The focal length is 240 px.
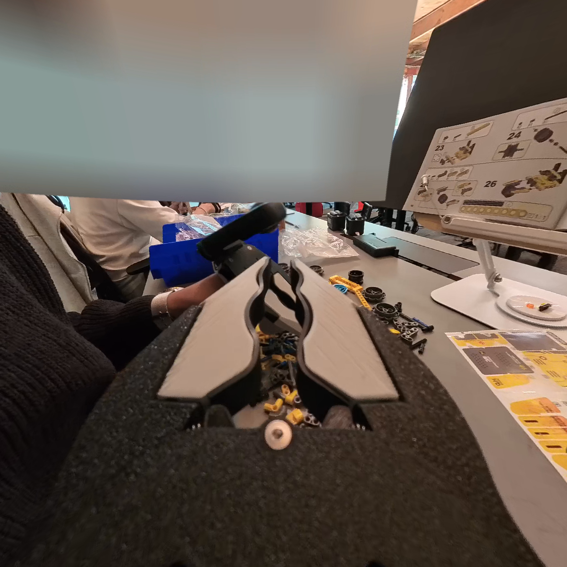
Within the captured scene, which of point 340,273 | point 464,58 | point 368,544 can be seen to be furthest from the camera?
point 340,273

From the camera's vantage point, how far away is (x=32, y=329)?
0.631 feet

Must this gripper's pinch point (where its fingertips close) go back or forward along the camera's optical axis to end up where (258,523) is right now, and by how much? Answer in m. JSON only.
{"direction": "back", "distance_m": 0.112}

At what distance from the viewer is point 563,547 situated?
0.491 ft

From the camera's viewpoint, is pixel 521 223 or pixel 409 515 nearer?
pixel 409 515

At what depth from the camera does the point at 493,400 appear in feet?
0.785

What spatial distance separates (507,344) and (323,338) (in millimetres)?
350

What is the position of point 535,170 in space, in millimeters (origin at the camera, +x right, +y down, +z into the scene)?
(277, -124, 261)

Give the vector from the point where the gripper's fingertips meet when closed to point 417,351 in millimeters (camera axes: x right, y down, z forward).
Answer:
(172, 102, 153)

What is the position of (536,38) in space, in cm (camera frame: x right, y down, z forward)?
(29.6, -28.7, 27.9)

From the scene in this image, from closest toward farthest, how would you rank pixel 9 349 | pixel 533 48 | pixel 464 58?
pixel 9 349 < pixel 533 48 < pixel 464 58

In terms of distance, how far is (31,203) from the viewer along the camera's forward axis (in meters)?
0.690

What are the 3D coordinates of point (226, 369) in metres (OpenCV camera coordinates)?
(-0.017, 0.025, 0.070)

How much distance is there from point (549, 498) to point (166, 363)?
279 millimetres

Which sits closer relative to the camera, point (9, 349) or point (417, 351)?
point (9, 349)

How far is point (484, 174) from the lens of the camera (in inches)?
11.93

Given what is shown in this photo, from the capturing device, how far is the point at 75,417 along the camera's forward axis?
0.689ft

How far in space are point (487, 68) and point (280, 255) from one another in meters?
0.490

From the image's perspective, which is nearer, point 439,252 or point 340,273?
point 340,273

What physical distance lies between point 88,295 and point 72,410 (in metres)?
0.826

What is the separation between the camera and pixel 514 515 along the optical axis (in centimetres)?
16.4

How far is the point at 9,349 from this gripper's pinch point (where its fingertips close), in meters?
0.210

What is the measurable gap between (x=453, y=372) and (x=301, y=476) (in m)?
0.305

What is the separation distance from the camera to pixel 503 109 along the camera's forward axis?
0.977 ft

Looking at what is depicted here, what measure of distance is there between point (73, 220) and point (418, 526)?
1.251 m

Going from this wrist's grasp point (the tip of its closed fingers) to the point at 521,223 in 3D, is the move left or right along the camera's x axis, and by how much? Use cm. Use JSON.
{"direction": "right", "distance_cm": 26.7}

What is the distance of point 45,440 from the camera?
184mm
